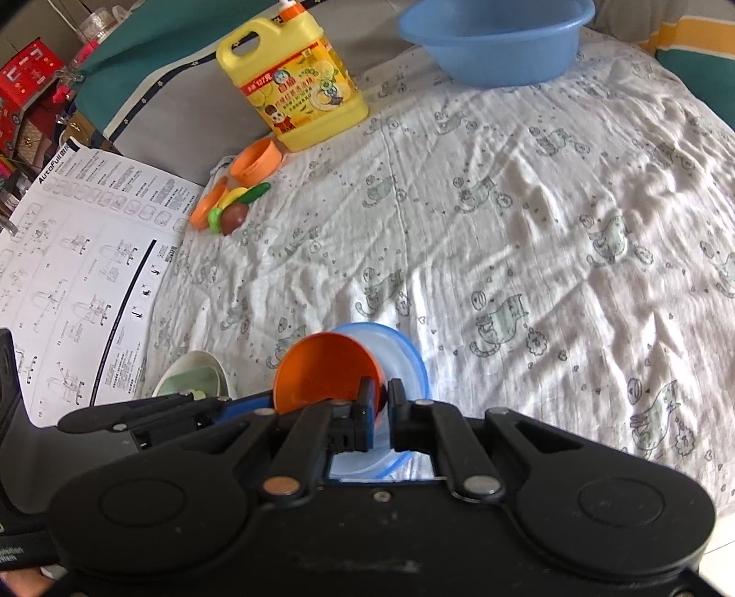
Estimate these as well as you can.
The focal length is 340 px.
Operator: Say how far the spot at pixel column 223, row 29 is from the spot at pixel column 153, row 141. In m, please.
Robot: 0.331
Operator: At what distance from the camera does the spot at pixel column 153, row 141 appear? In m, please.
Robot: 0.622
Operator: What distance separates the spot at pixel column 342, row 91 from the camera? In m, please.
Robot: 0.417
